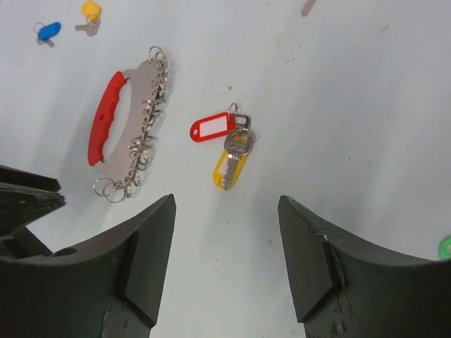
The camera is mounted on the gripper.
Would the red tag @ [216, 126] remain out ahead of the end effector after it moves 50 millimetres forward? Reply YES or NO.
=> YES
What forward distance along the tool axis separates the fingertips from the silver key @ [238, 144], in millimeters?
=> Estimated 88 millimetres.
Still short of the red grip @ [103, 117] after the jaws advance 80 millimetres straight ahead? Reply YES or NO.
=> YES
Teleop check — nudging the hand 440 millimetres forward, would it still be short of the blue tag @ [49, 31]? Reply YES or NO.
=> NO
sideways offset the blue tag @ [49, 31] vs gripper
Report lengths in millimeters.
=> That's 273 millimetres left.
How far left or right of the fingertips is the red tag @ [216, 126], in millimeters?
=> Close to 10 millimetres left.
how far do the fingers have to go forward to get to the yellow tag @ [221, 167]
Report lengths in millimeters.
=> 76 millimetres ahead.
Determine the left-right offset of the silver key @ [238, 144] from the fingertips. Report lengths in millimeters.
=> From here, 10 millimetres right.
